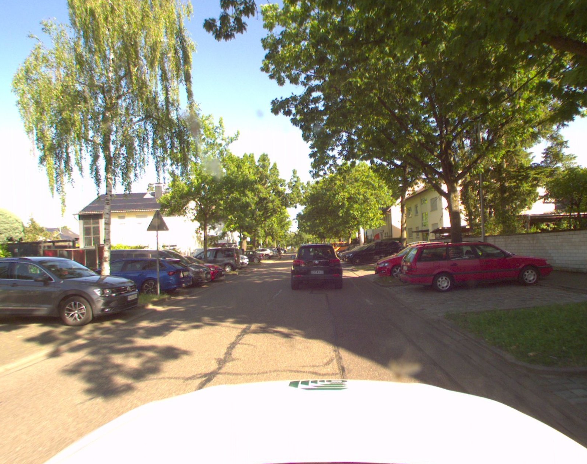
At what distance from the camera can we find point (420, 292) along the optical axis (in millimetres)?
10904

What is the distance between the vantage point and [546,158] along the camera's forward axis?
16.1 metres

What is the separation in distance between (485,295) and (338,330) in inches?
204

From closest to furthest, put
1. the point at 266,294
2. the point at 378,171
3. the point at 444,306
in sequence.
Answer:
the point at 444,306 → the point at 266,294 → the point at 378,171

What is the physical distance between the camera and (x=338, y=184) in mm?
40078

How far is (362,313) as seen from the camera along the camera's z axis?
820 cm

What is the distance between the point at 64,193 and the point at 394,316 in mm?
10269

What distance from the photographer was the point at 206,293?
49.1 feet

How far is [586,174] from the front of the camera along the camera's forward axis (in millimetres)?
11869

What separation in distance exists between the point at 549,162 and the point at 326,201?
1028 inches

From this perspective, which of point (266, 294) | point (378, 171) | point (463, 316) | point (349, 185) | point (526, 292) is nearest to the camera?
point (463, 316)

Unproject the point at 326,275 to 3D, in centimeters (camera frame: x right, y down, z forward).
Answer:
(112, 141, 1173)

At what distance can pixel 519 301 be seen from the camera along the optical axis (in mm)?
8251

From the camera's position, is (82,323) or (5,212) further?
(5,212)

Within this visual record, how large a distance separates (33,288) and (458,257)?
11.4 meters

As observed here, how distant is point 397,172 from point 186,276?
15.0m

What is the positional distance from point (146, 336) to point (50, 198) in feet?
24.5

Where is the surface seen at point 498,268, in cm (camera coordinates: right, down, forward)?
(623, 110, 1043)

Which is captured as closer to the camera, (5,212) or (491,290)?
(491,290)

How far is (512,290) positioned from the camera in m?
9.81

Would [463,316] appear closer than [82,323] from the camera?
Yes

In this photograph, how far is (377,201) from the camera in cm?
3942

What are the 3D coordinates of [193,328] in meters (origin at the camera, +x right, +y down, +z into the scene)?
(-2.11, 2.05, 7.76)
